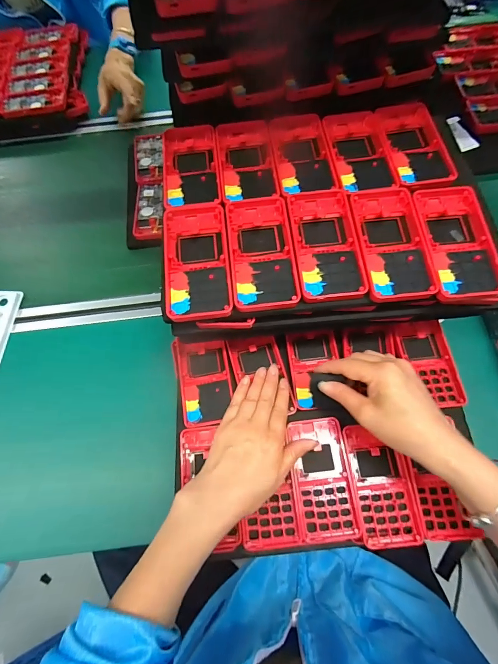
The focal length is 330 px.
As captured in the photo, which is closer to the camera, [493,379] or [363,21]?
[363,21]

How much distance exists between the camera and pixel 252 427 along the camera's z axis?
1.140 ft

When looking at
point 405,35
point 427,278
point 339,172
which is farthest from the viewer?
point 405,35

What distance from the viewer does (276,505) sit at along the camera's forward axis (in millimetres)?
362

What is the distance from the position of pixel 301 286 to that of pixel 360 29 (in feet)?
1.16

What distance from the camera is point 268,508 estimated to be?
36.1 cm

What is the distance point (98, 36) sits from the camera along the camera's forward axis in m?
0.90

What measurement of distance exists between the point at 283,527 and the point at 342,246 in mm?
302

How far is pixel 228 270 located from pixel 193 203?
10.0 cm

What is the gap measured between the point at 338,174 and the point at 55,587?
1.51 m

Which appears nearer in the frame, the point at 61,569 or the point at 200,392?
the point at 200,392

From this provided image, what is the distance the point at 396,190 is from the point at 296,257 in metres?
0.14

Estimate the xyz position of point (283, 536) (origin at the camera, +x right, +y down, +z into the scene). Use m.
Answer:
(0.037, 0.217, 0.348)

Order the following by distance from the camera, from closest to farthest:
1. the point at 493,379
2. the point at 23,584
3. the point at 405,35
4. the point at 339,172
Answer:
the point at 339,172
the point at 405,35
the point at 493,379
the point at 23,584

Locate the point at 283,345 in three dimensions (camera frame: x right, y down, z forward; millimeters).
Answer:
(46, 17, 436)

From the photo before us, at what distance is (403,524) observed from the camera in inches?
13.86

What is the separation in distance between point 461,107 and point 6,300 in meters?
0.76

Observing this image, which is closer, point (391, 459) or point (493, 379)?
point (391, 459)

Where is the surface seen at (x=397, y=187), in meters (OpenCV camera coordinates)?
(0.159, -0.155, 0.352)

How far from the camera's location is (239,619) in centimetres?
35.0

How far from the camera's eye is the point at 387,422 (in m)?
0.30

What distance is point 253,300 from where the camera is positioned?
0.31 meters

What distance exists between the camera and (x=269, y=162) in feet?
1.23
